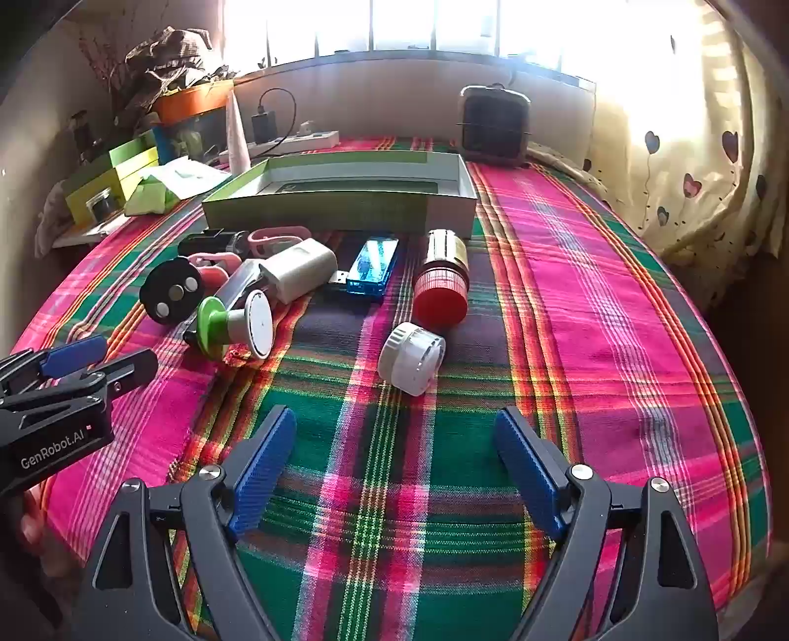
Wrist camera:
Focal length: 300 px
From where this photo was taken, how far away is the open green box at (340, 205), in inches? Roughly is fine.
9 inches

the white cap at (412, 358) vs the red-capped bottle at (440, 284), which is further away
the red-capped bottle

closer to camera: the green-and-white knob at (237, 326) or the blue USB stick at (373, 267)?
the green-and-white knob

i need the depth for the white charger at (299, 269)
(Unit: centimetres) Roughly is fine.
17 centimetres

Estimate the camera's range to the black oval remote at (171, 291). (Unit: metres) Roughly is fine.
0.16 metres

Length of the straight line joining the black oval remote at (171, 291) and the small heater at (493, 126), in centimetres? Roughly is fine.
47 centimetres

